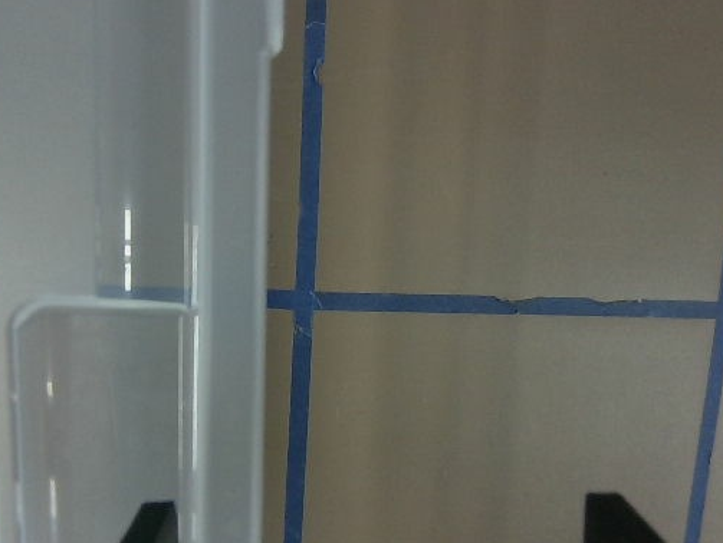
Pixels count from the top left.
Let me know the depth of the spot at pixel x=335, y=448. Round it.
14 in

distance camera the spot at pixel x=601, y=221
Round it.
14 in

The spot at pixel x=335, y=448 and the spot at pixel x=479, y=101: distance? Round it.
8 in

